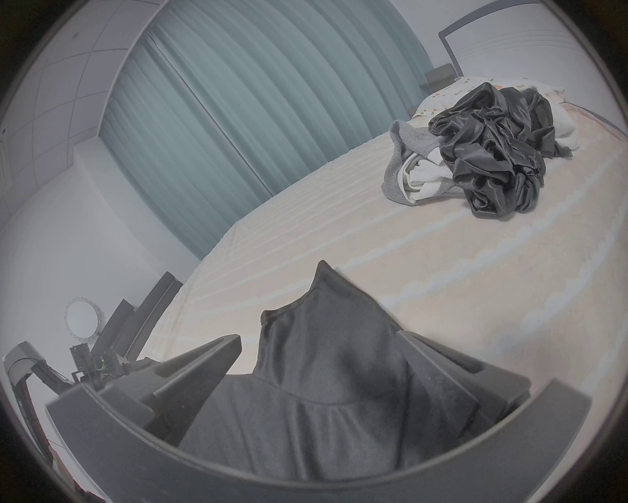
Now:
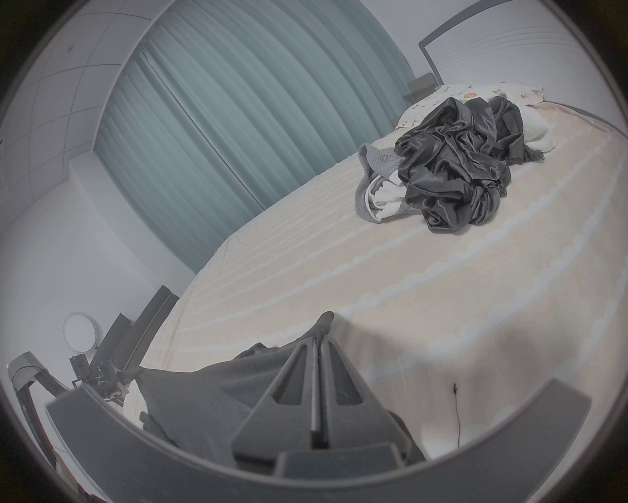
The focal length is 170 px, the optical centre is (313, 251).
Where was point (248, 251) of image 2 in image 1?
[258, 236]
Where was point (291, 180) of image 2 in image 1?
[303, 167]
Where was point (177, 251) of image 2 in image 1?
[183, 237]
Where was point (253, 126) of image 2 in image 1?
[265, 110]
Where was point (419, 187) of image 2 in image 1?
[471, 164]
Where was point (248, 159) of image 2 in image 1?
[258, 144]
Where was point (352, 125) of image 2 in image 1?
[367, 113]
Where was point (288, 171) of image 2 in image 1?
[300, 158]
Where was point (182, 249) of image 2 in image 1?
[188, 235]
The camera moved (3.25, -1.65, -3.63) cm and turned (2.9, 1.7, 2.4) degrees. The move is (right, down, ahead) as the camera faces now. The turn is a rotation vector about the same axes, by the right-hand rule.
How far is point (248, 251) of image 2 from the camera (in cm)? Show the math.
Match in image 1: (258, 236)
Lens distortion: small
Without the rotation = (258, 236) rotated by (-2.9, -1.7, -2.4) degrees = (252, 247)
Disparity in x = 252 - 248 = 4 px, too small to triangulate
Depth by eye ≈ 65.6 cm
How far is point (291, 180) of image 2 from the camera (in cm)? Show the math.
Match in image 1: (303, 167)
Lens distortion: small
Without the rotation = (303, 167) rotated by (-2.9, -1.7, -2.4) degrees = (295, 178)
Disparity in x = 295 - 291 = 4 px, too small to triangulate
Depth by eye ≈ 141.6 cm
